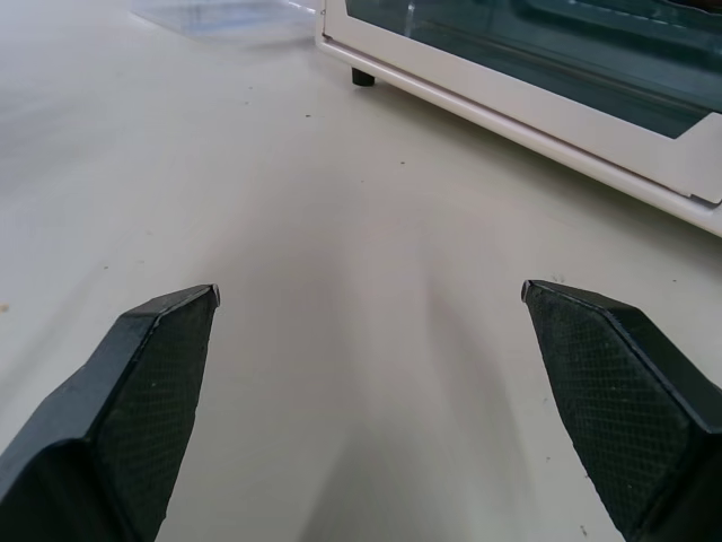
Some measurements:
Between the surface at <642, 128> and the surface at <546, 320>, how far is it?
~13.9 centimetres
What's nearer the camera in this picture, the surface at <457, 479> or the surface at <174, 414>?
the surface at <174, 414>
How far from the camera would you say the surface at <642, 128> is?
~18.4 centimetres
As seen in the photo, which lies farther from the camera: the surface at <191, 309> or the surface at <130, 364>?
the surface at <191, 309>
How far off is the surface at <546, 320> from whoever took this picture?
~9.4 centimetres
